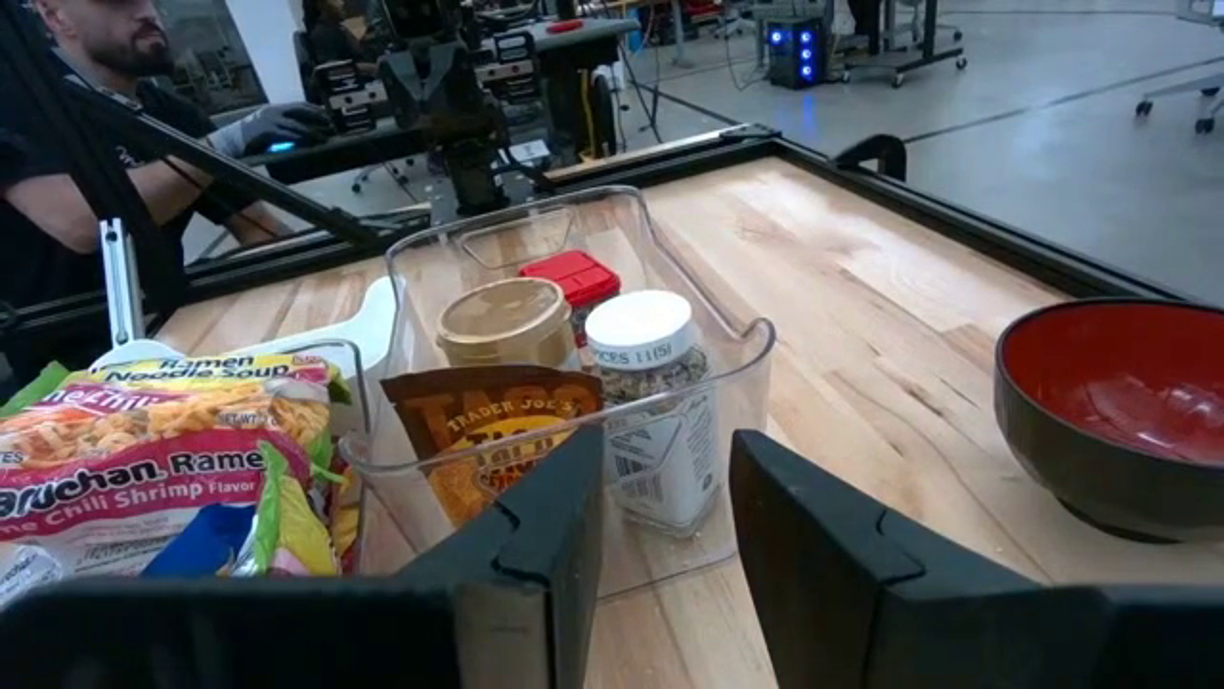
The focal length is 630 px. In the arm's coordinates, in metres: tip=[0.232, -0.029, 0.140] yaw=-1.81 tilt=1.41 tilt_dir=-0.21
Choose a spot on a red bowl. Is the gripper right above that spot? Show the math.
Red bowl: pixel (1121, 414)
Where the gripper would land: below the picture
Error right in the picture ≈ 0.189 m
Error up in the picture ≈ 0.129 m
Picture right, in the arm's axes = (cos(yaw), sin(yaw)) = (cos(-1.81), sin(-1.81)) = (-0.237, -0.972)
Picture up, in the arm's axes = (-sin(yaw), cos(yaw)) = (0.972, -0.237)
Move = error right × picture right + error up × picture up = 0.189 × (-0.237, -0.972) + 0.129 × (0.972, -0.237) = (0.081, -0.214) m
New position = tip + move = (0.232, -0.029) + (0.081, -0.214) = (0.313, -0.243) m
Distance to move = √(0.081² + (-0.214)²) = 0.229 m
Lined up (within 0.02 m)? 0.229 ≥ 0.02, so no
